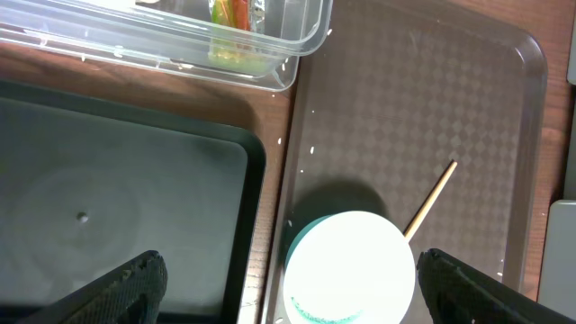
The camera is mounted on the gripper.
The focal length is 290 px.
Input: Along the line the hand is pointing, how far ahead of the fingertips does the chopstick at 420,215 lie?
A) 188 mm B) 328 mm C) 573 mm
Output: A) 188 mm
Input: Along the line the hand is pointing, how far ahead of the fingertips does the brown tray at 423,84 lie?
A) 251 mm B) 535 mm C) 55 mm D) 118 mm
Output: A) 251 mm
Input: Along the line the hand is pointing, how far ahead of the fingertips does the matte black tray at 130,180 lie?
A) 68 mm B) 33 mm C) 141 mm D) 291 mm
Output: C) 141 mm
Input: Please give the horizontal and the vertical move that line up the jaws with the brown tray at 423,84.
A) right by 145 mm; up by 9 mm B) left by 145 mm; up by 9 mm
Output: A) right by 145 mm; up by 9 mm
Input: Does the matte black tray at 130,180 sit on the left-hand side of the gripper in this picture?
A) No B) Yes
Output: B) Yes
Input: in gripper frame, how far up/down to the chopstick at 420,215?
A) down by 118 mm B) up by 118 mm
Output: A) down by 118 mm
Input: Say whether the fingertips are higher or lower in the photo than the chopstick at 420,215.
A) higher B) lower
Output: B) lower
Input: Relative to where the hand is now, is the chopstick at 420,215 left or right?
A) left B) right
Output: B) right
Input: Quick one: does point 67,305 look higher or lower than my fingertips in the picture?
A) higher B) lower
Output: B) lower
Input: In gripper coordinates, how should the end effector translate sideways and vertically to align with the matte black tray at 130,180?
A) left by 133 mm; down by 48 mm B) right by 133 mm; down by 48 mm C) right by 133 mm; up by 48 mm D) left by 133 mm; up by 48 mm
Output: A) left by 133 mm; down by 48 mm
